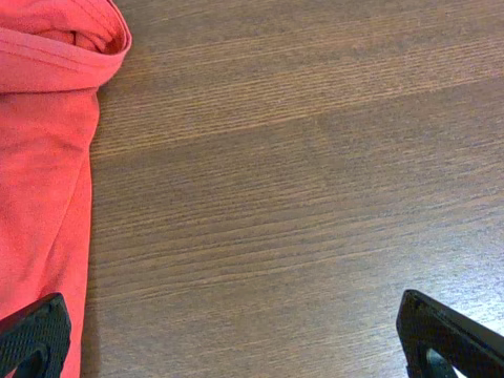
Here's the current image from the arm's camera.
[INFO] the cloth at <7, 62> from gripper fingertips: 220 millimetres.
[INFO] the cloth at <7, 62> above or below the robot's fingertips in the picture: Above.
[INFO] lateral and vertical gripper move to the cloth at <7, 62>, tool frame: 145 millimetres to the left, then 50 millimetres up.
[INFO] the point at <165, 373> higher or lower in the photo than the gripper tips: Lower.
